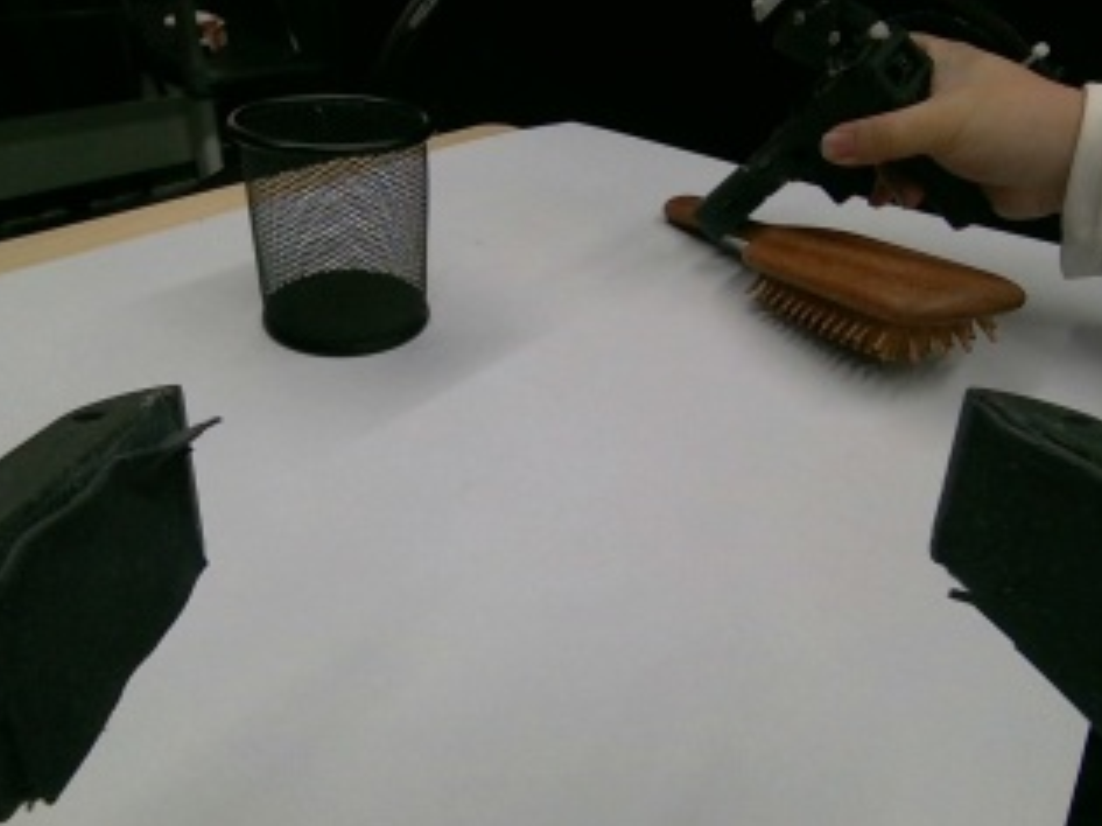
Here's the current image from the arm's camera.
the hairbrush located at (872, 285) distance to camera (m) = 0.366
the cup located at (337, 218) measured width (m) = 0.075
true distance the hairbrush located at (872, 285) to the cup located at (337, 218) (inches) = 10.0
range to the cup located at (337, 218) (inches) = 12.6
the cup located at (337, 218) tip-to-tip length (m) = 0.126
